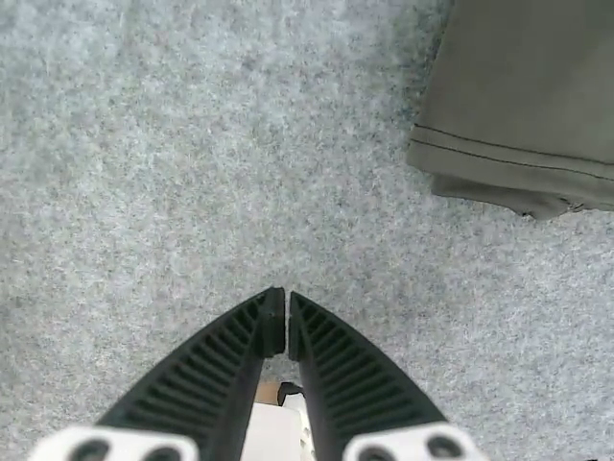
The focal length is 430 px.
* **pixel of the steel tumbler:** Not visible.
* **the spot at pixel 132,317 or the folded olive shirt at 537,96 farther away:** The spot at pixel 132,317.
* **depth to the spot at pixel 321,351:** 108 mm.
